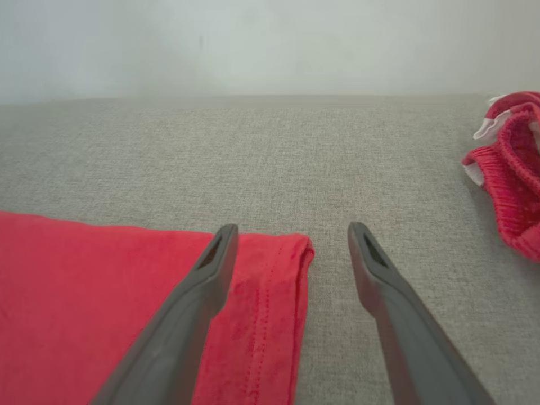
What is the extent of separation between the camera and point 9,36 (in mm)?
445

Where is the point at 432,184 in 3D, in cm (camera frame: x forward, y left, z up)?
(17.2, -10.7, 1.3)

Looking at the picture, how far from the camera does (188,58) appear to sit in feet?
1.393

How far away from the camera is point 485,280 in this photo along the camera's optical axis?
0.125 meters

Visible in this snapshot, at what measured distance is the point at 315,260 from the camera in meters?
0.144

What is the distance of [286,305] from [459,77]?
42.1 cm

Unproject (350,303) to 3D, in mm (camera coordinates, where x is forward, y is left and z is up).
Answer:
(126, -39, -49)

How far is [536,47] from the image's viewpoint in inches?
12.69

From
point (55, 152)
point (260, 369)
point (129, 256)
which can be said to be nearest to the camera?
point (260, 369)

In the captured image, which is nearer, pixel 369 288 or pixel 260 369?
pixel 369 288

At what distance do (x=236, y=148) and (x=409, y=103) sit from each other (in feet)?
0.552

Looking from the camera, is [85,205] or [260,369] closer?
[260,369]

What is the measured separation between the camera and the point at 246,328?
0.117m

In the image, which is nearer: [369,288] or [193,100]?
[369,288]

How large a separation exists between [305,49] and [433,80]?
186 millimetres

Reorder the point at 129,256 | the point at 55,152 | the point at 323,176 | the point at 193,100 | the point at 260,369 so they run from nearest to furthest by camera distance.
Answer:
the point at 260,369, the point at 129,256, the point at 323,176, the point at 55,152, the point at 193,100

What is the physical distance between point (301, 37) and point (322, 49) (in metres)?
0.031

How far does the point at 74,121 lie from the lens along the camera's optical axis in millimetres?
279

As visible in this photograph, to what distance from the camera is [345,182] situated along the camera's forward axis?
0.181 meters

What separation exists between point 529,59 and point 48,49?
68.5 centimetres

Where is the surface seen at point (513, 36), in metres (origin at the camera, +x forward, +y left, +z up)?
(0.321, -0.307, 0.213)

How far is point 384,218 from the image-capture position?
157mm

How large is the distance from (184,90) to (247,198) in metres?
0.351
